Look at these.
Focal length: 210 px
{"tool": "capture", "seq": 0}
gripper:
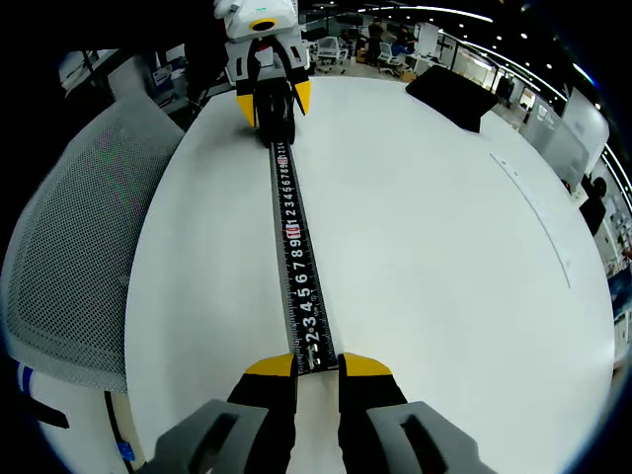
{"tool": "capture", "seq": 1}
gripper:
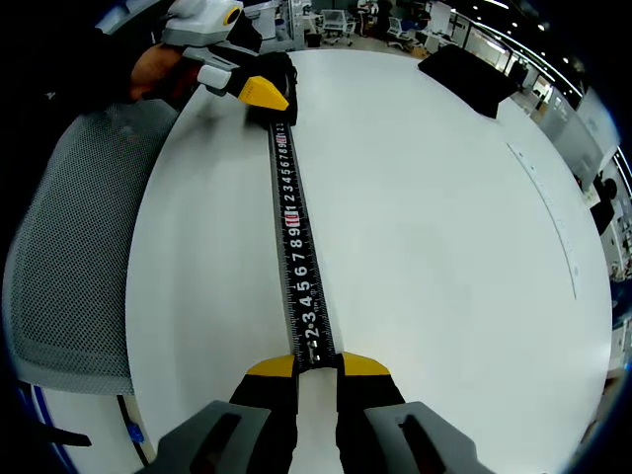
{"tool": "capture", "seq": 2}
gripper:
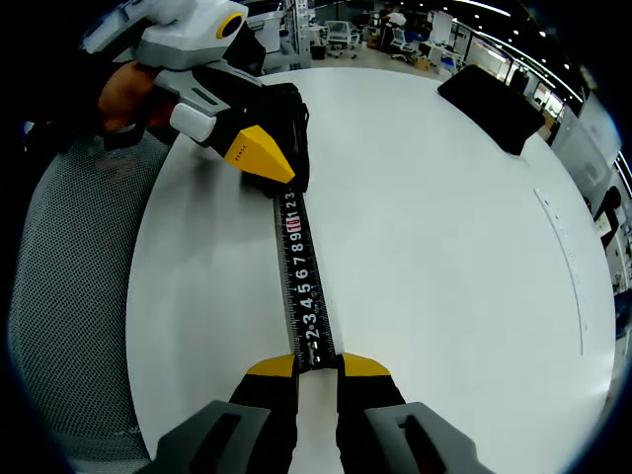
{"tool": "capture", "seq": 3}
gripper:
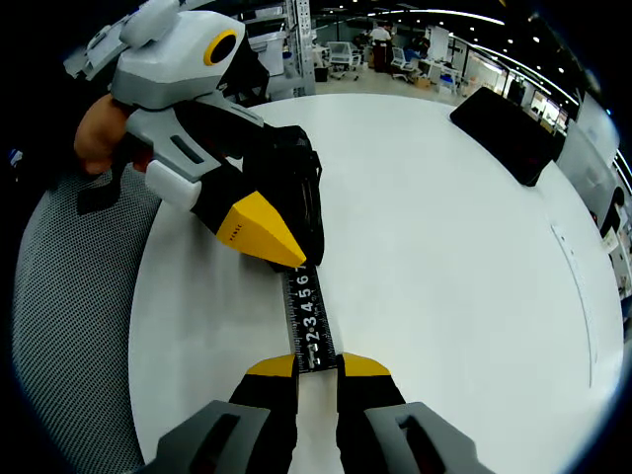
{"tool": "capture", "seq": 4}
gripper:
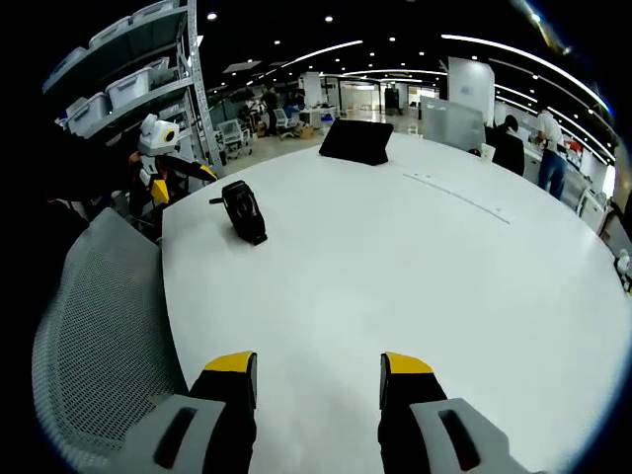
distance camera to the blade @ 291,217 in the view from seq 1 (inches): 6
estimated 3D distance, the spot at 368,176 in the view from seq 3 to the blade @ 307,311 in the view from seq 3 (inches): 7
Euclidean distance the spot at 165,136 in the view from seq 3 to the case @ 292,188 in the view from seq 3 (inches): 3
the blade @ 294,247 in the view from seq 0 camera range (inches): 6
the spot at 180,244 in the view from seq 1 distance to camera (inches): 6
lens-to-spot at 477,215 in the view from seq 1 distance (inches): 6
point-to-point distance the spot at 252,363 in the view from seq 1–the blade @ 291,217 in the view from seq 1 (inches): 4
